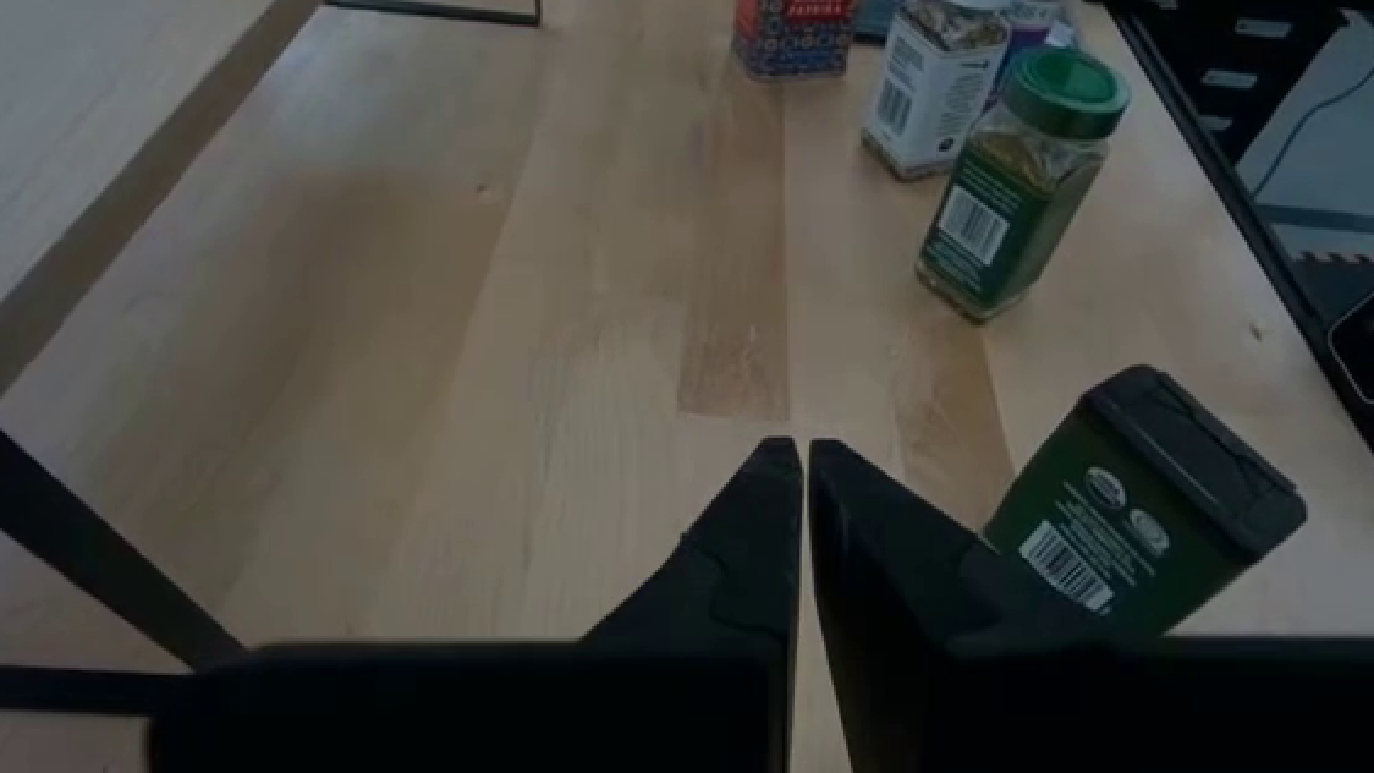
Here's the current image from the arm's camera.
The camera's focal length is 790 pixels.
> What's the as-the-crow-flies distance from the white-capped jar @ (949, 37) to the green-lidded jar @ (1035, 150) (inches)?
3.7
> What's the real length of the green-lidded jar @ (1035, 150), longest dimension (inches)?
4.3
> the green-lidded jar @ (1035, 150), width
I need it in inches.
2.0
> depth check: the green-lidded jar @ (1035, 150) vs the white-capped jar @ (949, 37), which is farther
white-capped jar
